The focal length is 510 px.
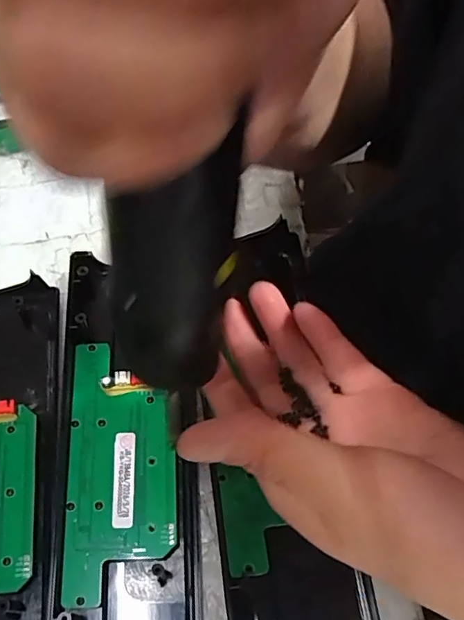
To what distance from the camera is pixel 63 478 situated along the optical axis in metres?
0.234

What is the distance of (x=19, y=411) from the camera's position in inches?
9.88

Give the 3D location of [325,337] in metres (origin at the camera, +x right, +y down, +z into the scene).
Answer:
(0.037, 0.017, 0.218)

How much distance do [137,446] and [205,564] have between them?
0.068 metres

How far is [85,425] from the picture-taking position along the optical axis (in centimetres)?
25.0

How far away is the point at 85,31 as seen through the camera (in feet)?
0.294

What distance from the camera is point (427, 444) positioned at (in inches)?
7.19

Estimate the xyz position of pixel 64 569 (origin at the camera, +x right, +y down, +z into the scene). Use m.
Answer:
(-0.079, 0.122, 0.207)

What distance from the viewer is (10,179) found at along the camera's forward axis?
35.5 centimetres

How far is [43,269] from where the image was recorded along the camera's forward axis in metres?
0.320

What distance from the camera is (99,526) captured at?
8.63 inches

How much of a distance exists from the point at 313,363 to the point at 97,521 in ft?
0.409

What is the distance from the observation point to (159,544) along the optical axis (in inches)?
8.54

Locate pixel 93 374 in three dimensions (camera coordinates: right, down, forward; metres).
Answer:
(-0.076, 0.039, 0.267)
